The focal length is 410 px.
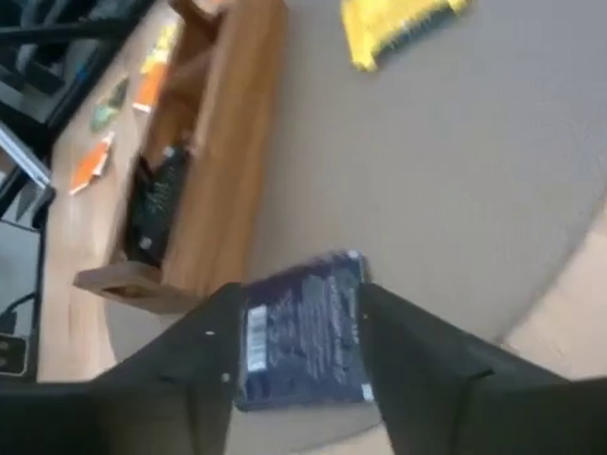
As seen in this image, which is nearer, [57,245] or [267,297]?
[267,297]

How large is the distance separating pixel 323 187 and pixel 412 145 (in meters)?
0.050

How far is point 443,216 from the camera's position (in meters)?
0.172

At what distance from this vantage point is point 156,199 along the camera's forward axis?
217 mm

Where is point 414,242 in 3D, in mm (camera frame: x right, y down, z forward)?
(45, 6, 175)

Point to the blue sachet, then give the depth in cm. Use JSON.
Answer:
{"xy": [299, 331], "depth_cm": 18.2}

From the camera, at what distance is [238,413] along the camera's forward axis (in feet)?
0.633

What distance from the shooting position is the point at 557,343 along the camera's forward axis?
133mm

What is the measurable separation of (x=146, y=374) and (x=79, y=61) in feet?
2.575

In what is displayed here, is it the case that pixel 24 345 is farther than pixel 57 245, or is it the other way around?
pixel 57 245

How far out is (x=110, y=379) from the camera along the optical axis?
0.054 m

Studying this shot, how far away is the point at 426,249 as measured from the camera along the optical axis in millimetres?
170

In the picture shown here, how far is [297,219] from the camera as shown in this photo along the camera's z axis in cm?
22.2

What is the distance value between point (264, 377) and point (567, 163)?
0.145 meters

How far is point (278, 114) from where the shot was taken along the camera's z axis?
27.3 centimetres

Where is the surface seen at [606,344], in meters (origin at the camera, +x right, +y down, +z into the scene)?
(0.087, 0.034, 0.126)

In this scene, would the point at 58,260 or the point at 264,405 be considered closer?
the point at 264,405

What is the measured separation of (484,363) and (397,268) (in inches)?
4.25
